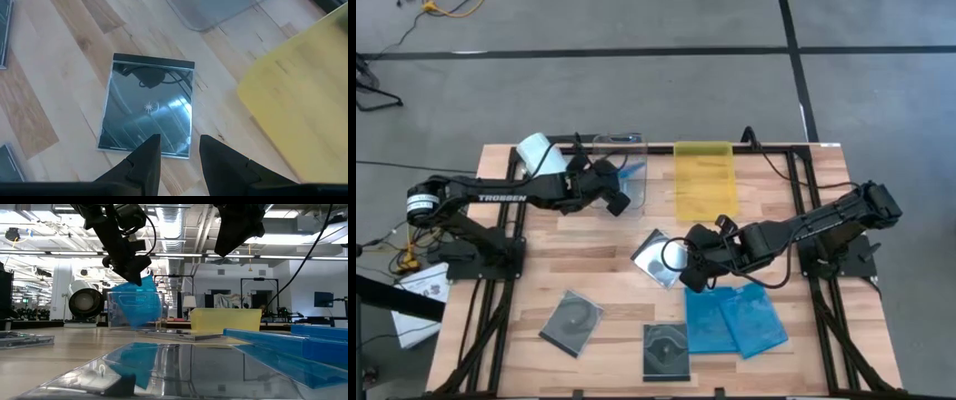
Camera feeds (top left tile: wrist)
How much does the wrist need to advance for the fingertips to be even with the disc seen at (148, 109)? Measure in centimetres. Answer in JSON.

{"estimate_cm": 17.0}

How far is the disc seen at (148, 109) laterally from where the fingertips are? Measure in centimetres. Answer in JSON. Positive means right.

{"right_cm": -3.0}

